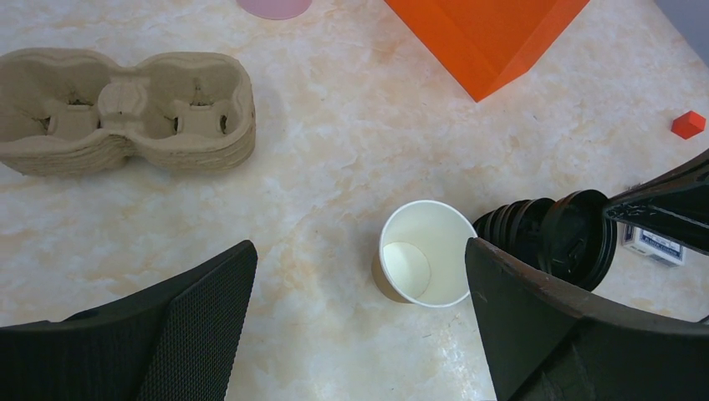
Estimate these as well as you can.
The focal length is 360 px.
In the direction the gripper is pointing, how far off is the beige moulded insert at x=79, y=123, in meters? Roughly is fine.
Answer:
0.19 meters
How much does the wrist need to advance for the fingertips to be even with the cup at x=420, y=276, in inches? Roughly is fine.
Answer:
4 inches
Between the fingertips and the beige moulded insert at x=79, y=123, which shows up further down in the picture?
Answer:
The fingertips
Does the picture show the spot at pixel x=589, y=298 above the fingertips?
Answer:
No
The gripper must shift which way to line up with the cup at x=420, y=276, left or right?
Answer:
Right
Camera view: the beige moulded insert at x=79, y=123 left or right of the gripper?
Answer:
Left
